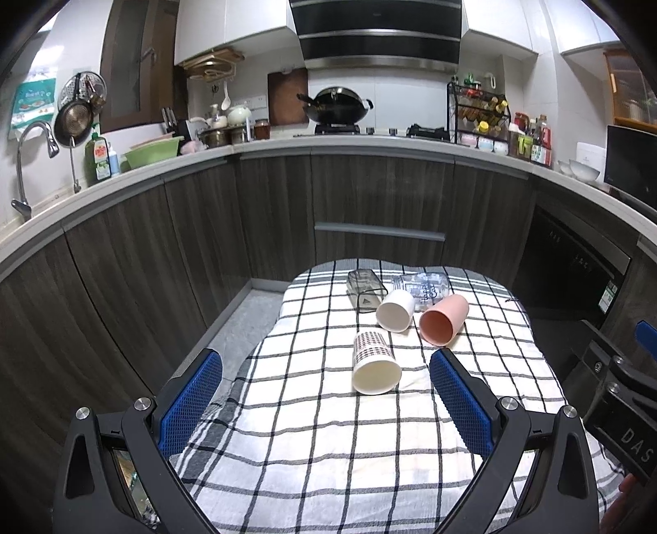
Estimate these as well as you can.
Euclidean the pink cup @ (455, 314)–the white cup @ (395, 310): 11.1 cm
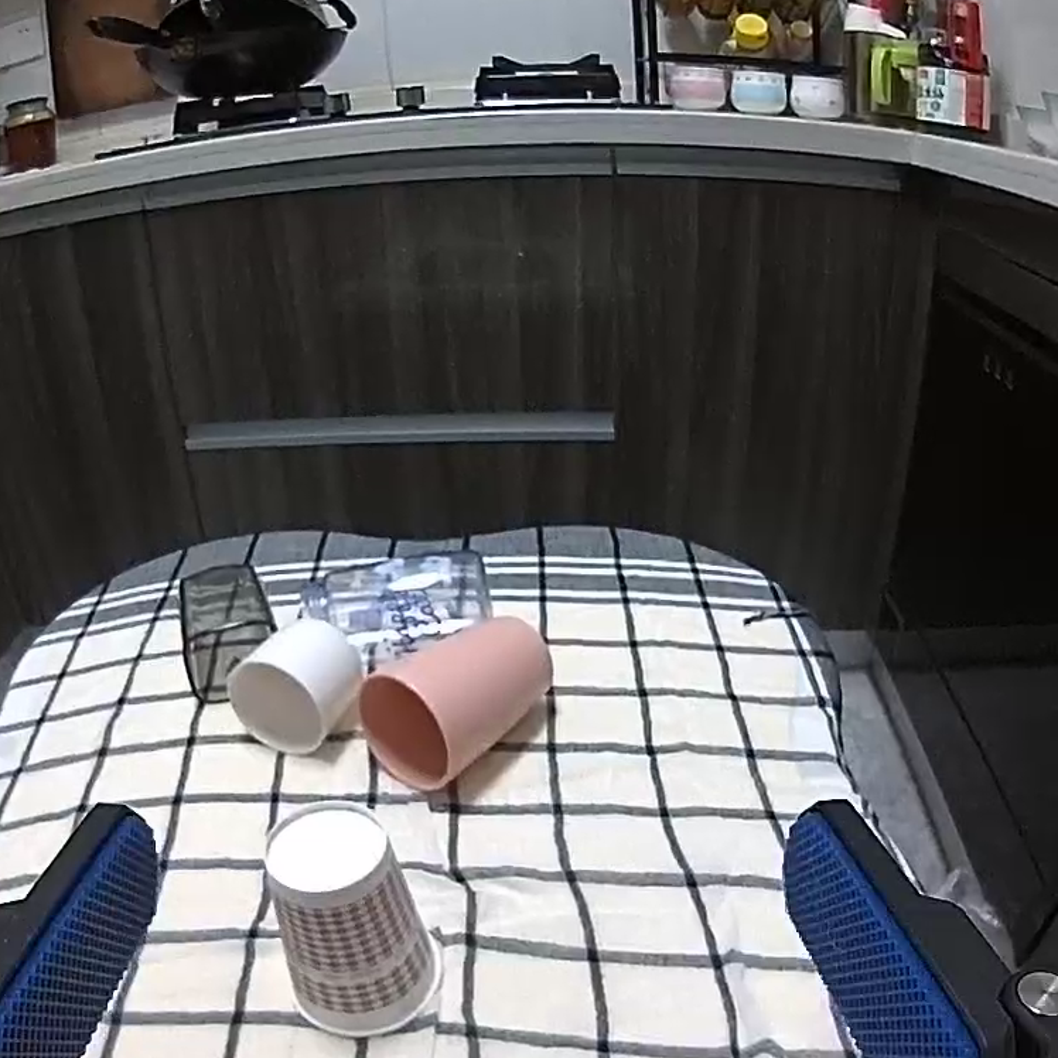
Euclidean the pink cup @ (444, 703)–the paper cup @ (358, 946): 16.0 cm
